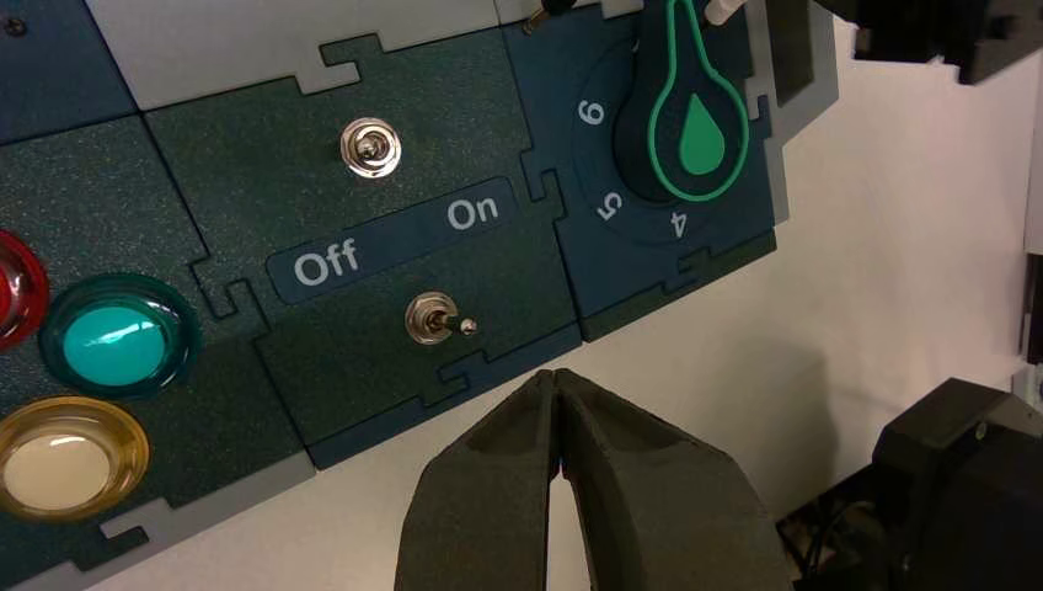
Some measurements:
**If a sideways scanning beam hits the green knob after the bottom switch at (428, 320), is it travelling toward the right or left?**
right

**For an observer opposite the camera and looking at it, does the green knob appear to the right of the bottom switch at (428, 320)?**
no

